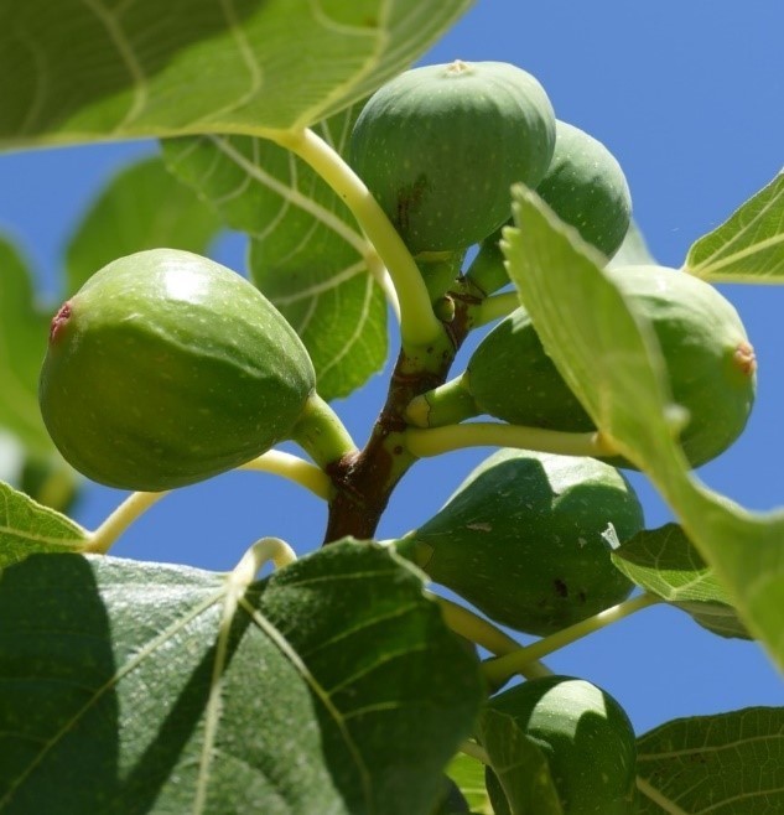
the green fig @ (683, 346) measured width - 36 millimetres
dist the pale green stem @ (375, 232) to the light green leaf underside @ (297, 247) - 121 millimetres
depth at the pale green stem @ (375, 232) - 390 millimetres
